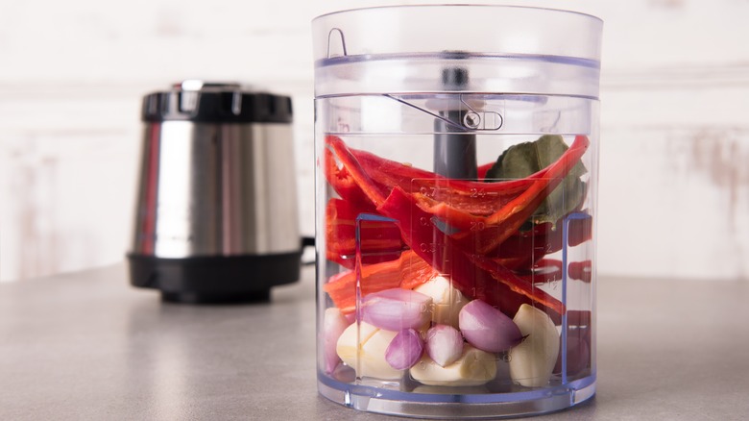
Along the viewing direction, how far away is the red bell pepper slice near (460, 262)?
588 millimeters.
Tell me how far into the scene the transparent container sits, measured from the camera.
586 millimeters.
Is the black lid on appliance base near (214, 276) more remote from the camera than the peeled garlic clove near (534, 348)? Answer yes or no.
Yes.
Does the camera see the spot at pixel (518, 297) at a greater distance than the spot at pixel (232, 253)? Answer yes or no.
No.
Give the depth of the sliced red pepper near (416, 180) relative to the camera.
594 millimeters.
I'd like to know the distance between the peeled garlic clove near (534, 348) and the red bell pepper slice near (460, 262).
46 millimeters.
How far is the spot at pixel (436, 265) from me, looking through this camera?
590 millimeters.
